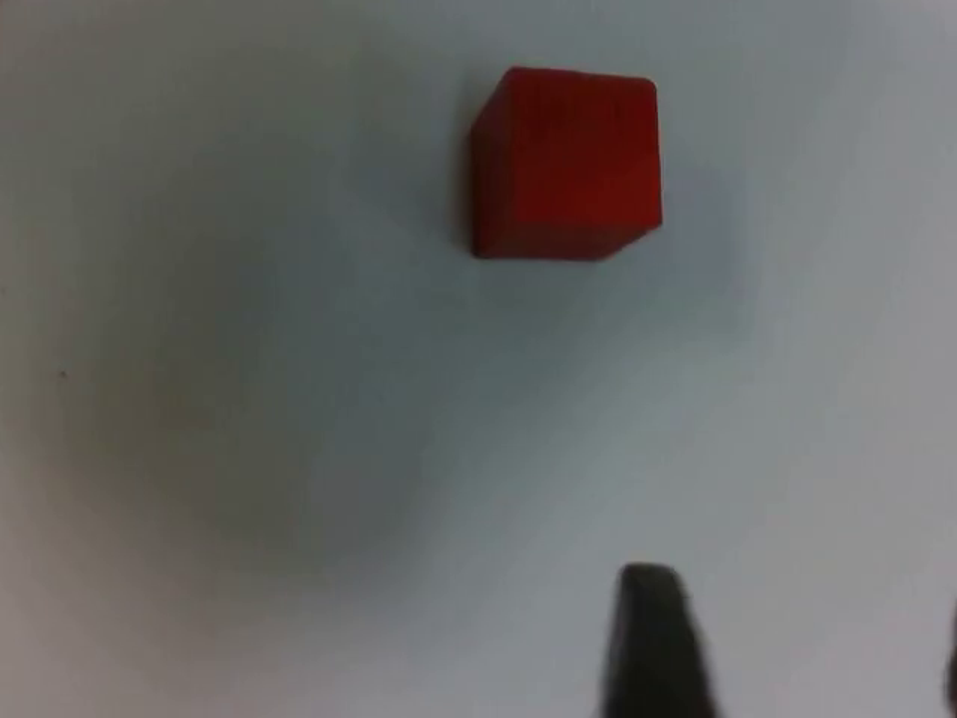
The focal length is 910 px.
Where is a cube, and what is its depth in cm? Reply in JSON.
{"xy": [568, 160], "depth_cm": 28.5}
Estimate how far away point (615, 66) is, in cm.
35.1
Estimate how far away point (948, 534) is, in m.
0.371
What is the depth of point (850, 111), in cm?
37.9
